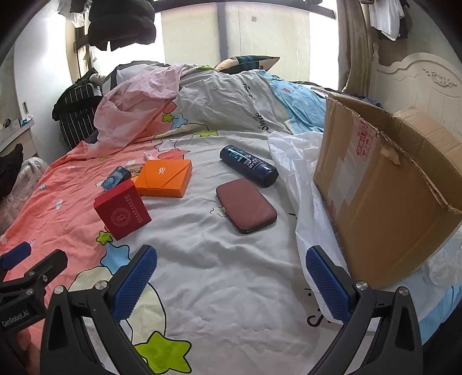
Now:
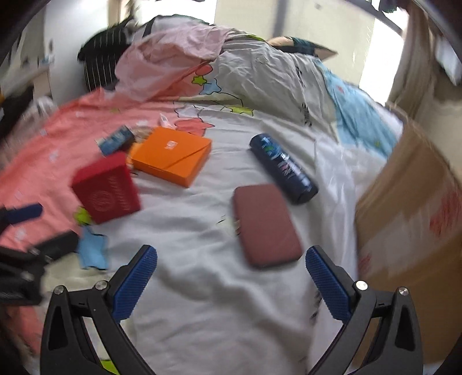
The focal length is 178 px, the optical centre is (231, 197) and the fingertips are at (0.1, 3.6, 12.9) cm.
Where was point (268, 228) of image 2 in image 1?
[246, 205]
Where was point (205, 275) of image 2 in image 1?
[210, 246]
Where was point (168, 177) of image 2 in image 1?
[165, 193]
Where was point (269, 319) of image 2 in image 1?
[266, 264]
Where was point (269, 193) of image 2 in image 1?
[242, 184]
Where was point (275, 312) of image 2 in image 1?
[269, 258]
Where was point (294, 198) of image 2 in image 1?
[261, 182]
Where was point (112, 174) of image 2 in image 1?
[127, 194]
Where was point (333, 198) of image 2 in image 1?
[286, 170]
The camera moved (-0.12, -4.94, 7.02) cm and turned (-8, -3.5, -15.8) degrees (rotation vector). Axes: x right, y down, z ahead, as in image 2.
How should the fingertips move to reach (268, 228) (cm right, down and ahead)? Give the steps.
Same point in image 1: (246, 205)
Lens distortion: small
Corrected for the turn = (246, 205) rotated by (8, 3.5, 15.8) degrees = (258, 186)
Disparity in y = 186 − 228 = -42 px
Pixels from centre = 186 − 197 = -11 px
Depth = (focal length × move down − pixels from centre × move ahead) ÷ disparity = (178 × (-4.94) − (-11) × 7.02) ÷ (-42) = (-879.32 − (-77.22)) ÷ (-42) = -802.1 ÷ (-42) = 19.1 cm
Right of the camera = (x − centre x) × depth ÷ focal length = (268 − 231) × 19.1 ÷ 178 = 4.0 cm
Down from the camera = (y − centre y) × depth ÷ focal length = (228 − 197) × 19.1 ÷ 178 = 3.3 cm
Offset = (right, down, depth) − fingertips = (4.0, 3.3, 19.1) − (0.1, 3.6, 12.9) = (3.9, -0.3, 6.2) cm
Between the fingers? no
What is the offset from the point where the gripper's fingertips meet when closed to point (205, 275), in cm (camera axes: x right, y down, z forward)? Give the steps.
Same point in image 1: (210, 246)
Lens distortion: too large to triangulate
Estimated depth ≈ 15.3 cm
Right of the camera ≈ -2.4 cm
Down from the camera ≈ 7.3 cm
Offset = (right, down, depth) − fingertips = (-2.4, 7.3, 15.3) − (0.1, 3.6, 12.9) = (-2.5, 3.7, 2.4) cm
Between the fingers? no
